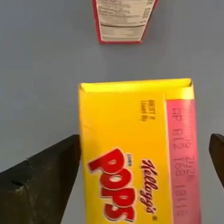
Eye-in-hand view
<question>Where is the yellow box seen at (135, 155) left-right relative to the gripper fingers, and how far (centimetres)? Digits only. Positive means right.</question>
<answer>-0.8</answer>
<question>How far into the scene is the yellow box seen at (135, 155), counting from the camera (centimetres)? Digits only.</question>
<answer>7.3</answer>
